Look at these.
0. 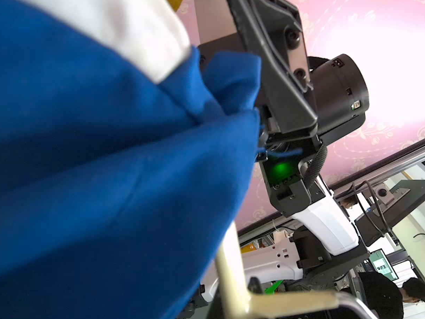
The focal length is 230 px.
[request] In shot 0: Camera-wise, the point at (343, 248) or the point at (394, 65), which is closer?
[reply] point at (343, 248)
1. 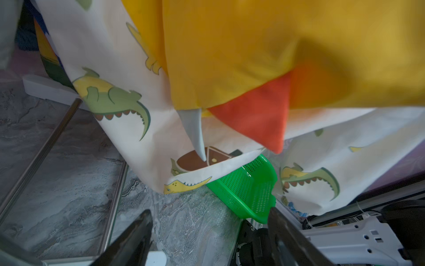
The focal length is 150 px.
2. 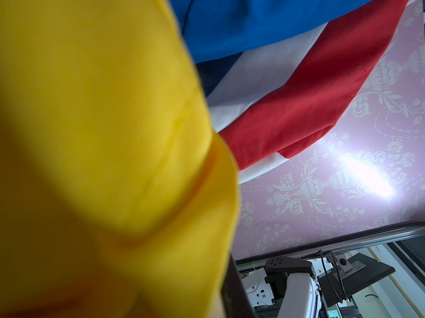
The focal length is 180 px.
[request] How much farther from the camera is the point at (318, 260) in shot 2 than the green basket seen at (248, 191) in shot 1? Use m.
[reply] 0.123
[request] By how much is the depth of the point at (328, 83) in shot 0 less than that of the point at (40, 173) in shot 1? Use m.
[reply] 0.118
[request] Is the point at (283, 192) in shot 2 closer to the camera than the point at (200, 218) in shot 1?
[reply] no
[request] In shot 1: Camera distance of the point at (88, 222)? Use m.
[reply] 0.309
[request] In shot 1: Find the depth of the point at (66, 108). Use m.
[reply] 0.422
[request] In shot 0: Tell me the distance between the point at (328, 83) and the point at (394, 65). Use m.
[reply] 0.517
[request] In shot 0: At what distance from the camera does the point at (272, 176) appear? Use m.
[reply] 0.254
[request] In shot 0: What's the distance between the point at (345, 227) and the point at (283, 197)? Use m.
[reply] 0.167
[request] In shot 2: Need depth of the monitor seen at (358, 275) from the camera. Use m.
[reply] 0.616
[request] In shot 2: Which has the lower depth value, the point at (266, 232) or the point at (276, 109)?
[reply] point at (276, 109)
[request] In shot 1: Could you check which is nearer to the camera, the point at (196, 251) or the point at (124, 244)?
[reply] point at (124, 244)
